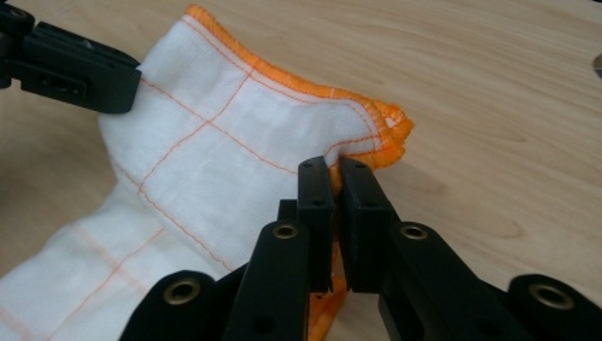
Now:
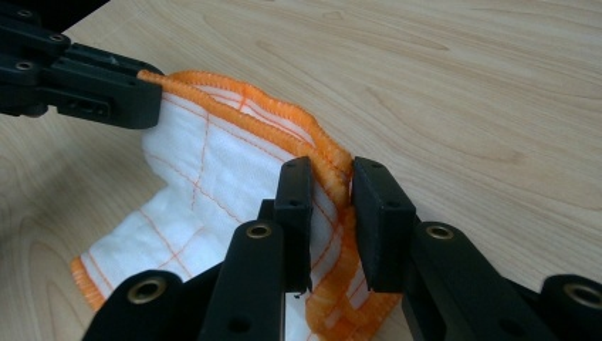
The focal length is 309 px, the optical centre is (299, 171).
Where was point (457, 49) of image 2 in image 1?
[391, 83]
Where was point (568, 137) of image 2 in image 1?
[482, 171]
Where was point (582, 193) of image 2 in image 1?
[494, 223]
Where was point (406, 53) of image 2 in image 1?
[346, 83]
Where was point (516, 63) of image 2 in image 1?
[440, 100]
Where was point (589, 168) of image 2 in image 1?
[498, 199]
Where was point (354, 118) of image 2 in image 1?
hidden
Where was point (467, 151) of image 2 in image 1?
[400, 182]
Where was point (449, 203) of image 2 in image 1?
hidden
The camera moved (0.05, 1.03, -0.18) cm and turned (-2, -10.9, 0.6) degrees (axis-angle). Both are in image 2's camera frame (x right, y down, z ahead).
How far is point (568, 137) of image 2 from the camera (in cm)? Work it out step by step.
In image 1: (482, 171)
Lens distortion: small
Without the rotation = (482, 171) rotated by (2, 10.9, -0.6) degrees = (573, 157)
Parallax in y = 157 - 137 = 20 px
Pixels from centre = 157 - 171 = -14 px
Depth = (focal length · move down - pixels from centre · move ahead) / parallax = (309 · 1.03 - (-14) · (-0.18)) / 20 = (318.27 - 2.52) / 20 = 315.75 / 20 = 15.8 cm
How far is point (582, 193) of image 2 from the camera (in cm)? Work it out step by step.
In image 1: (494, 223)
Lens distortion: small
Without the rotation = (494, 223) rotated by (2, 10.9, -0.6) degrees = (588, 217)
Parallax in y = 217 - 193 = 24 px
Pixels from centre = 217 - 171 = 46 px
Depth = (focal length · move down - pixels from centre · move ahead) / parallax = (309 · 1.03 - 46 · (-0.18)) / 24 = (318.27 - (-8.28)) / 24 = 326.55 / 24 = 13.6 cm
